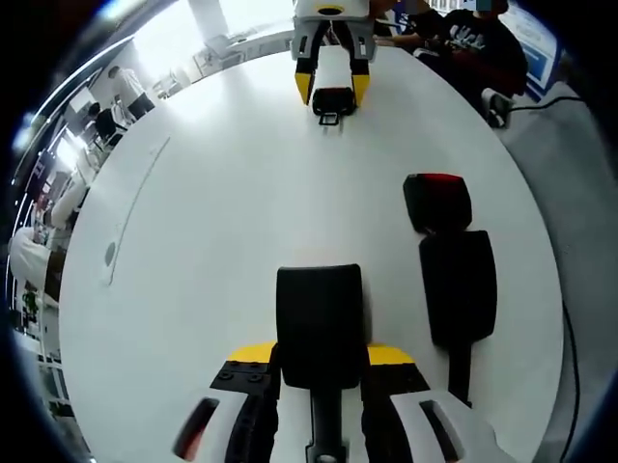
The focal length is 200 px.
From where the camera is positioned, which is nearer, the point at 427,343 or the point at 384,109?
the point at 427,343

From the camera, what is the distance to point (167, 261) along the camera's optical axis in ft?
0.54

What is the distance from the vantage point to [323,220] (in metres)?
0.16

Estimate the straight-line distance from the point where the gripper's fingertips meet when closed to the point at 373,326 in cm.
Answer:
3.5

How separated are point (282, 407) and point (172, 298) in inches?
5.29

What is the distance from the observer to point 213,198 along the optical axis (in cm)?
18.4

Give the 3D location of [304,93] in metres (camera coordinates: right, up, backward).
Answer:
(-0.017, 0.195, -0.208)

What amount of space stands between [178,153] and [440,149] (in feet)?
1.16

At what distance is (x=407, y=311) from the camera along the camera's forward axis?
125 millimetres

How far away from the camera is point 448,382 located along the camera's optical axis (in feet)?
0.33

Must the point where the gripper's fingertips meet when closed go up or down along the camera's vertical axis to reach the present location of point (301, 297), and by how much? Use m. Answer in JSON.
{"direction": "up", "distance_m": 0.031}

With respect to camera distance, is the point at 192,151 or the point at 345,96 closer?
the point at 345,96

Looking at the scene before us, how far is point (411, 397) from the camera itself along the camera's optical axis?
0.172 feet

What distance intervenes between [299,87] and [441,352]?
312mm

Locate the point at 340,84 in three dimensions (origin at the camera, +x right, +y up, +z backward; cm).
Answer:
(3.5, 25.4, -24.7)

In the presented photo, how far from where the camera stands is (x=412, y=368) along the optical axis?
0.07m

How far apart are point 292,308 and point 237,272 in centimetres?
7.2

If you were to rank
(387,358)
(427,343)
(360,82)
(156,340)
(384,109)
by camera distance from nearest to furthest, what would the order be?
1. (387,358)
2. (427,343)
3. (156,340)
4. (360,82)
5. (384,109)

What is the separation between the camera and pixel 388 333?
0.400 feet

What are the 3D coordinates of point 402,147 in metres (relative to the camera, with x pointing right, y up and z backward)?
(0.086, 0.101, -0.180)

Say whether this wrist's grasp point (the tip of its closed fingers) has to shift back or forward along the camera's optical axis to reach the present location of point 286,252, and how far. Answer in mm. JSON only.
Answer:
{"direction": "forward", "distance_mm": 37}

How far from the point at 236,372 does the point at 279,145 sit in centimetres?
20.8

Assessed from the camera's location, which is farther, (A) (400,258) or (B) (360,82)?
(B) (360,82)

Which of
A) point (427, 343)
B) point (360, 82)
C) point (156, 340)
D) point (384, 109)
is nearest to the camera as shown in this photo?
point (427, 343)

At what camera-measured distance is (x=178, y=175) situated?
0.697 feet

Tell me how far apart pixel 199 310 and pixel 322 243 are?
116 mm

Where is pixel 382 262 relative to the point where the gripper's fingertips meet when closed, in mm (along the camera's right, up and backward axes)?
(43, 46, -25)
